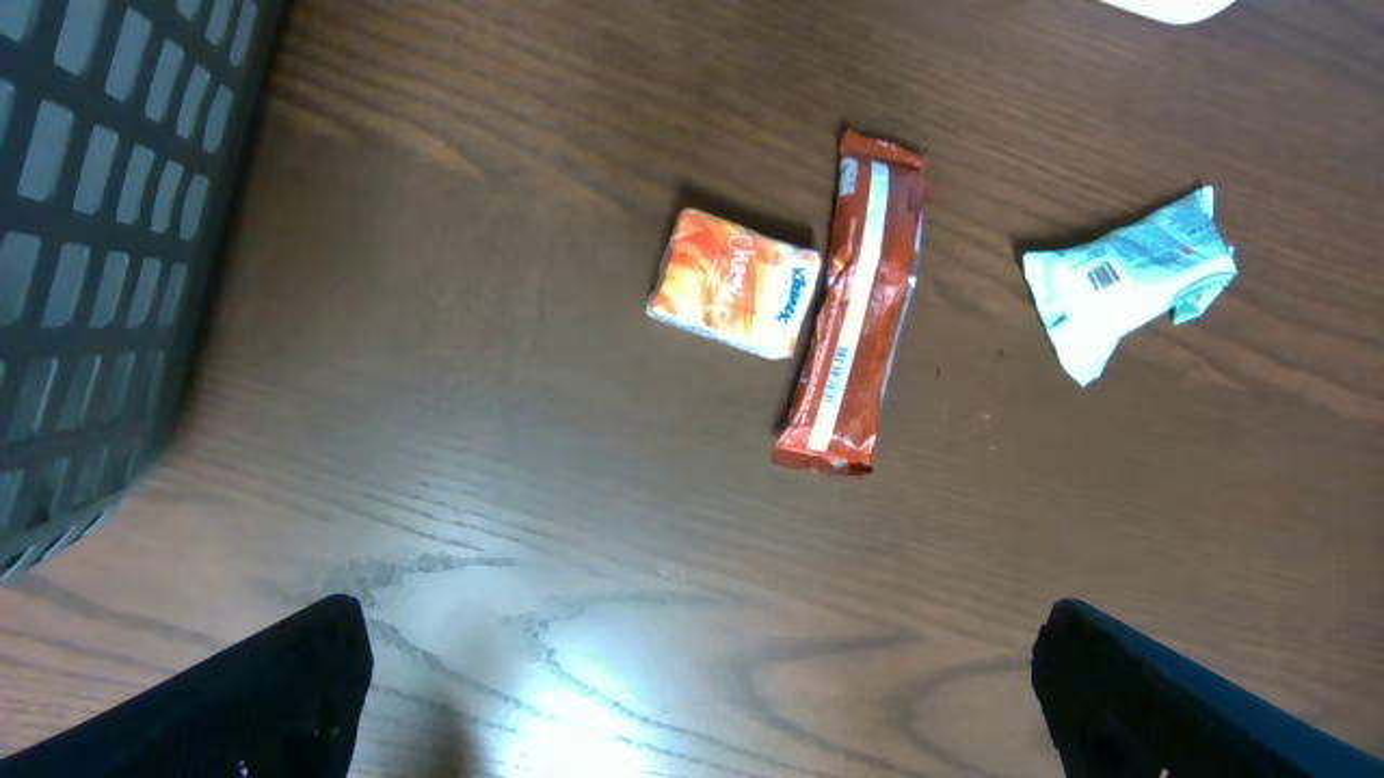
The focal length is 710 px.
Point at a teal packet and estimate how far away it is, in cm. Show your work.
Location: (1155, 269)
Opposite edges: (1045, 323), (1233, 252)
Apparent size = sqrt((1233 - 1045)^2 + (323 - 252)^2) = 201 px
True size: about 10.3 cm
Distance = focal length * true size / apparent size = 710 * 10.3 / 201 = 36.4 cm
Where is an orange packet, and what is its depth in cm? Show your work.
Location: (829, 435)
Opposite edges: (822, 469), (892, 144)
Apparent size = sqrt((892 - 822)^2 + (469 - 144)^2) = 332 px
True size: about 17.1 cm
Distance = focal length * true size / apparent size = 710 * 17.1 / 332 = 36.6 cm
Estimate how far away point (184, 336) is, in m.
0.319
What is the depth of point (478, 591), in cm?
35.6
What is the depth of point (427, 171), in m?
0.340
